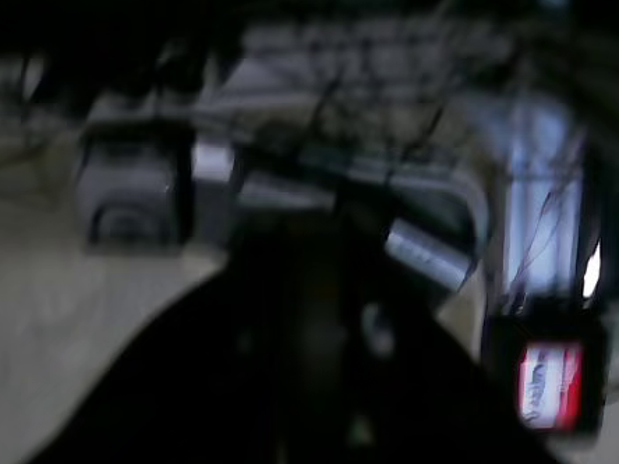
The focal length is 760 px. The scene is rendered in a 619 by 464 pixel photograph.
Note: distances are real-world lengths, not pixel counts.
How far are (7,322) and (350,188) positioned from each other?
350 mm

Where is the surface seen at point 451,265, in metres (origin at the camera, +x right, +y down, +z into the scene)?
(0.114, 0.028, 0.611)

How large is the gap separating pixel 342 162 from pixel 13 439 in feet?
1.46

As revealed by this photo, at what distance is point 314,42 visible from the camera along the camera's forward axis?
0.57 m

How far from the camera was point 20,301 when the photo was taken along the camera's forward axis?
27.26 inches

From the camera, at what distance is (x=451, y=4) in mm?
547

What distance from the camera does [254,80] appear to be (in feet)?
1.89

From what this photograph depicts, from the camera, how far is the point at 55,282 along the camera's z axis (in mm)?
682

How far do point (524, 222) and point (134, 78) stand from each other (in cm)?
31.3

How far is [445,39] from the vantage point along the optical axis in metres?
0.55

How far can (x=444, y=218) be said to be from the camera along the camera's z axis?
59.9 cm

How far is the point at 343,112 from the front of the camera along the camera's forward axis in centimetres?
58.1

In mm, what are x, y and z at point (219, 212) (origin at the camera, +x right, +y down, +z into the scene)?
(-73, -15, 617)

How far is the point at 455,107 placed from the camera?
57.0cm

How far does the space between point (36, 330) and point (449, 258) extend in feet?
1.26

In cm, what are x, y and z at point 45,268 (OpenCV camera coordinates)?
(-23.7, 3.3, 67.7)
